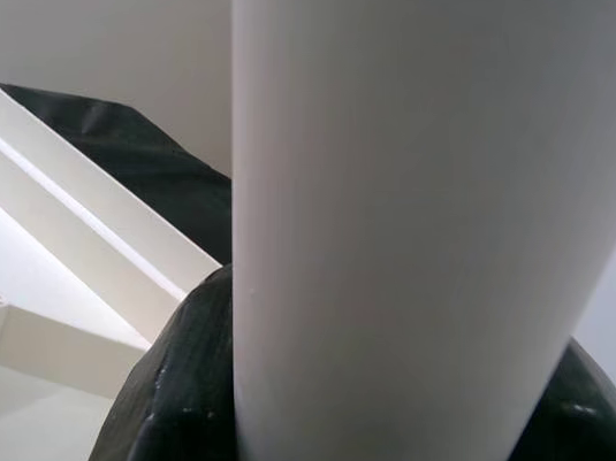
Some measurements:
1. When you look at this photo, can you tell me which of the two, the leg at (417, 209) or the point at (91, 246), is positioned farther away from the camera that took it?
Farther: the point at (91, 246)
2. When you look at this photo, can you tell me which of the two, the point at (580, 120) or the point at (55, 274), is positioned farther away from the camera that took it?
Farther: the point at (55, 274)
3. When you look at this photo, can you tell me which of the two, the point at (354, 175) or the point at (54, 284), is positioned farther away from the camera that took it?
Farther: the point at (54, 284)
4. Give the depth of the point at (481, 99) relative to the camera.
1.8 inches from the camera.
